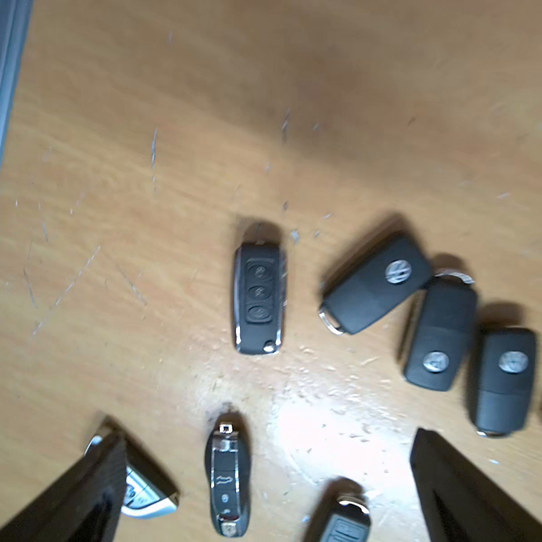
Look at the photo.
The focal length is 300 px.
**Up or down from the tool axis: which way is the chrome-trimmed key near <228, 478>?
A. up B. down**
B. down

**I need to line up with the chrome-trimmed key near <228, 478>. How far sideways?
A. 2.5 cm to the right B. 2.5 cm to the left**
B. 2.5 cm to the left

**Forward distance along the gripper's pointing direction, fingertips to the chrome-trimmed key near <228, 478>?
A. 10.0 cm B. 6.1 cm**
B. 6.1 cm

